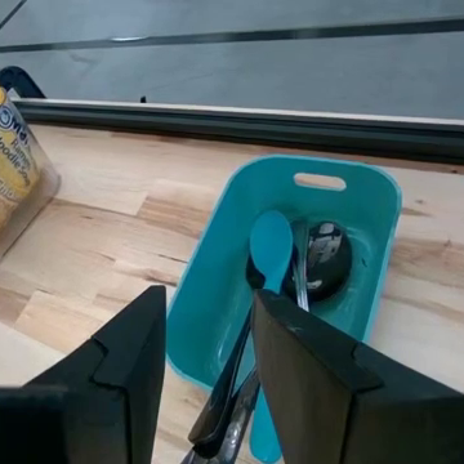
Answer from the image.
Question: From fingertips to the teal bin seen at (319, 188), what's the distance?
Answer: 20 centimetres

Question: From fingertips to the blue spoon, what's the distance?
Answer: 19 centimetres

